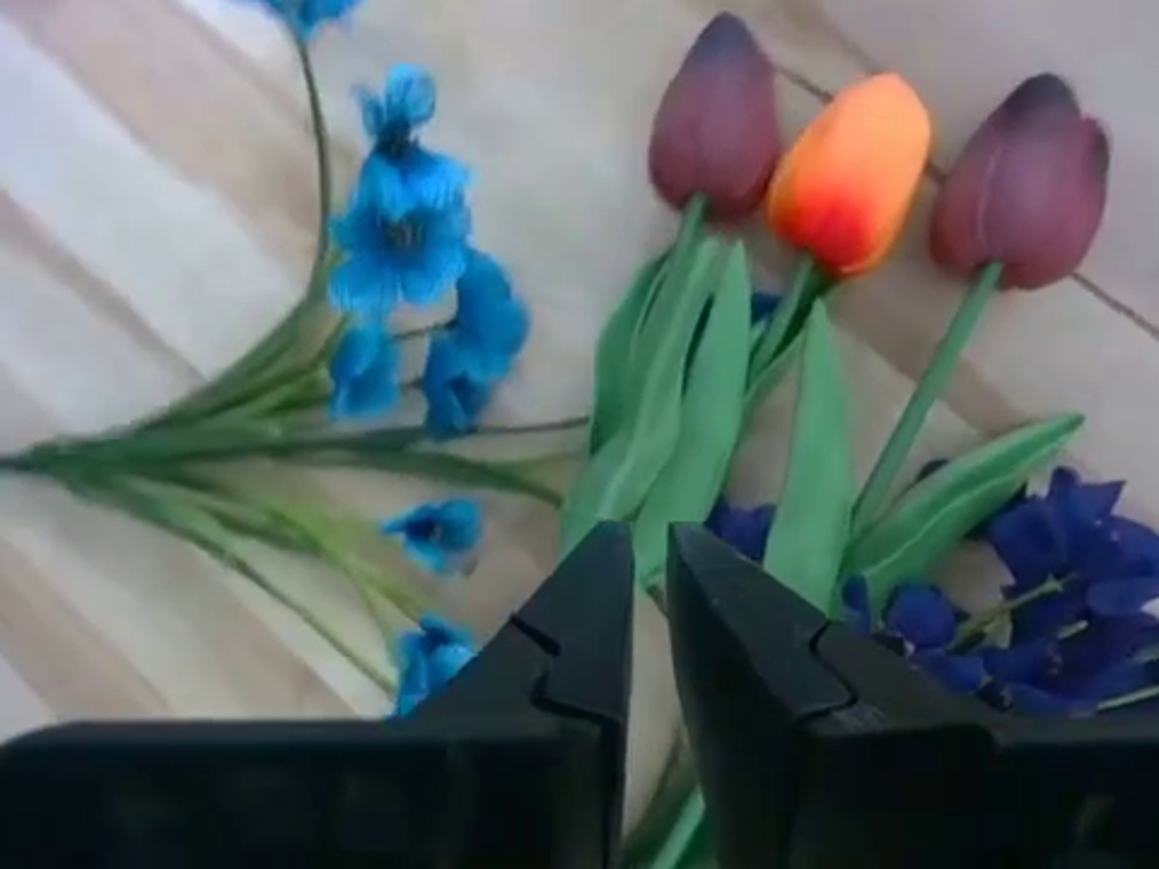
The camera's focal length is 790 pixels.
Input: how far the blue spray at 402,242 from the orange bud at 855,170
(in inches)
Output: Straight line: 4.4 inches.
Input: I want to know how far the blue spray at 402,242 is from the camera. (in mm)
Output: The blue spray at 402,242 sits about 198 millimetres away.
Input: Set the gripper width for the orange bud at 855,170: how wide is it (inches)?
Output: Probably around 1.7 inches.
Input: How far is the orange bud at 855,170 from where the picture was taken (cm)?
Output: The depth is 18.1 centimetres.
